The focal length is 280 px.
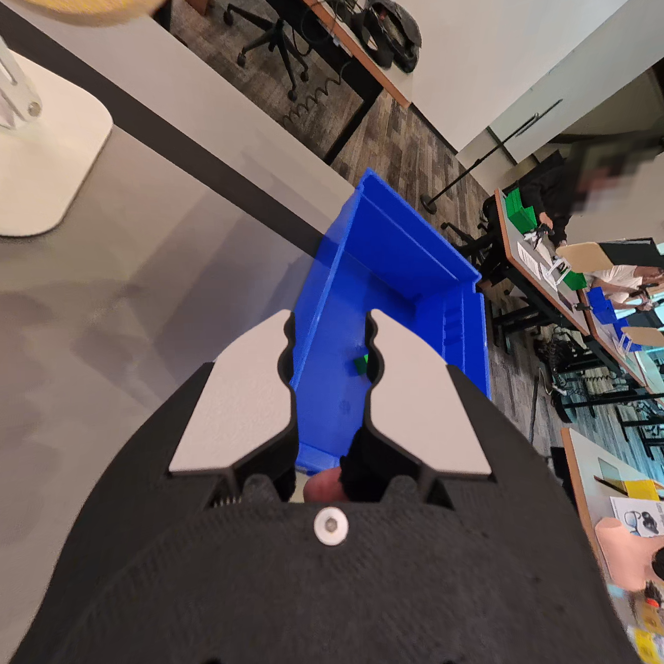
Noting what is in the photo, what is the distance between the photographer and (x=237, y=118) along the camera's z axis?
0.361 m

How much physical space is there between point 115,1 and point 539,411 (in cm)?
369.0

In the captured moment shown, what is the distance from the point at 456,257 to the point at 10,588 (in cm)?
45.8

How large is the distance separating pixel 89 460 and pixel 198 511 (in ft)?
0.608

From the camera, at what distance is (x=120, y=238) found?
0.763 ft

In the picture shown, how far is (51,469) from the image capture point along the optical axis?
16.8 centimetres

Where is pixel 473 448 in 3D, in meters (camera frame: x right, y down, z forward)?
(0.034, 0.028, 0.067)

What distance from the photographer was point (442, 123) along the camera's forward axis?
3.776 meters

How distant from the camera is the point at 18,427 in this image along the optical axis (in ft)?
0.544

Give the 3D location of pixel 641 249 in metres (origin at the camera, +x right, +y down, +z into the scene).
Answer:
(1.852, -0.496, 1.670)

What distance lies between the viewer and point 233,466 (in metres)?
0.062

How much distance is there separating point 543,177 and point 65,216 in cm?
305.5

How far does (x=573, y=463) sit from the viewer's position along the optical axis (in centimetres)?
112.3

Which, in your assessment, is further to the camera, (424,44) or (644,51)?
(644,51)

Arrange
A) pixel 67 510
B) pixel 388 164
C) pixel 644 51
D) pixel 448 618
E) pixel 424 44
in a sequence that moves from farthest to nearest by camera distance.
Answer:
pixel 644 51
pixel 424 44
pixel 388 164
pixel 67 510
pixel 448 618

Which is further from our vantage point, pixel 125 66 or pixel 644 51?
pixel 644 51

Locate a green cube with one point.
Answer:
(360,363)

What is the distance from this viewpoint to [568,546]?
2.00 inches

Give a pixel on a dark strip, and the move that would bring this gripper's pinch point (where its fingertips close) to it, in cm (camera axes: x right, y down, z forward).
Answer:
(180, 143), offset (-16.2, -19.3, 15.3)
